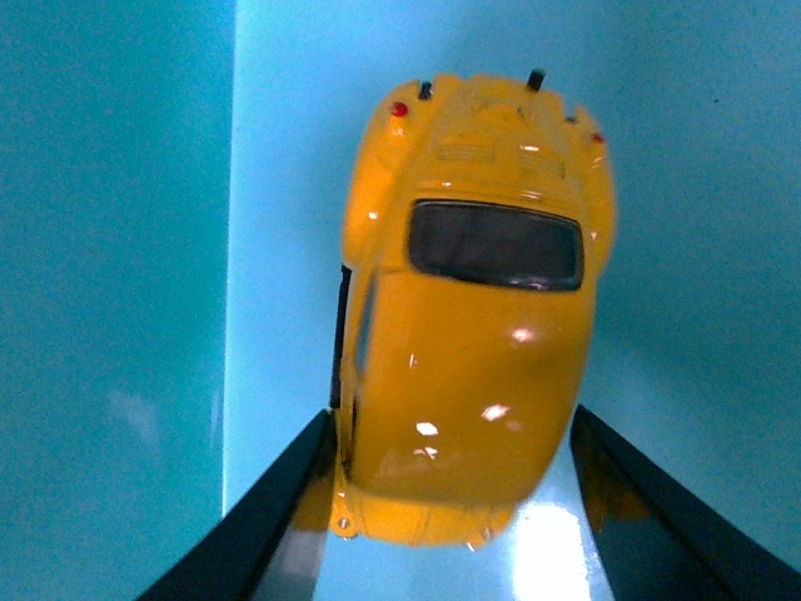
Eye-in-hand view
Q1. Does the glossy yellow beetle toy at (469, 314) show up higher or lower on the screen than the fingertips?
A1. higher

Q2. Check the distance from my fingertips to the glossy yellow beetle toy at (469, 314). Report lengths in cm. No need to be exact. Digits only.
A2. 3

